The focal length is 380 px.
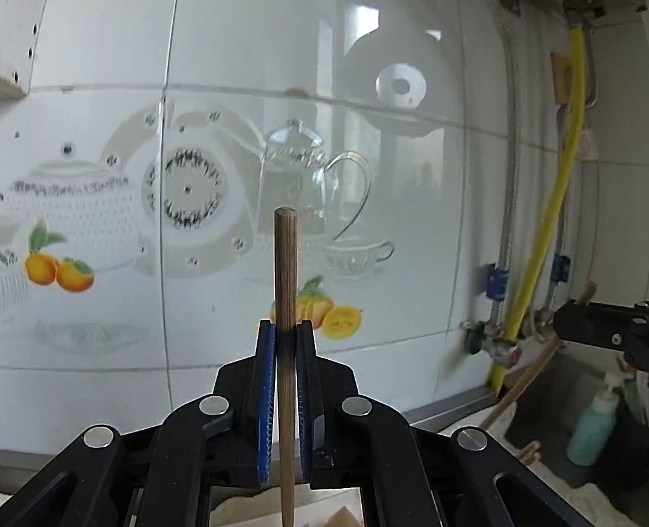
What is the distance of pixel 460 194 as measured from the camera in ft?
1.371

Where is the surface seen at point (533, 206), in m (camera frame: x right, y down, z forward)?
(0.312, -0.078, 0.488)

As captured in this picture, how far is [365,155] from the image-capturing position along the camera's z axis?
35.6 centimetres

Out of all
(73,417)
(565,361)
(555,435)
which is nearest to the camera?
(73,417)

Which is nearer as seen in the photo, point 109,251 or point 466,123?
point 109,251

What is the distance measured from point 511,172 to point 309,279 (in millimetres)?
265

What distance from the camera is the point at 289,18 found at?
0.962ft

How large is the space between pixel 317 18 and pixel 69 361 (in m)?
0.399

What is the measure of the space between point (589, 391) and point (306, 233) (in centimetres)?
58.3

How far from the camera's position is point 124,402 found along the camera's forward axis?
306 mm

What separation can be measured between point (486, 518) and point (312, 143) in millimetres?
323

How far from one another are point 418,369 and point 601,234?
0.413 m

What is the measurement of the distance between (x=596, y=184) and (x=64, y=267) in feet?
2.489

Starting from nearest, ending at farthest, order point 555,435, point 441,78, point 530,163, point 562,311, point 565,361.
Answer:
point 562,311 < point 441,78 < point 530,163 < point 555,435 < point 565,361

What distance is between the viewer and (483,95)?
408mm

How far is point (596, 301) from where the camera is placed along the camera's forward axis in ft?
1.753

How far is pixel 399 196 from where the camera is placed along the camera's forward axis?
1.253ft

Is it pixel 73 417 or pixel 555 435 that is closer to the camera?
pixel 73 417

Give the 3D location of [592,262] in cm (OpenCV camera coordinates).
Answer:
(47.9, 0.7, 54.2)

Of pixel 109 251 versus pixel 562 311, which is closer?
pixel 562 311

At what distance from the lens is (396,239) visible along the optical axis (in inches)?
15.38

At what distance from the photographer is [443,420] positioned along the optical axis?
0.462 metres

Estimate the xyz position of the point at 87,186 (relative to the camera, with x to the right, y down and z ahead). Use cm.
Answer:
(-19.1, -6.0, 25.5)
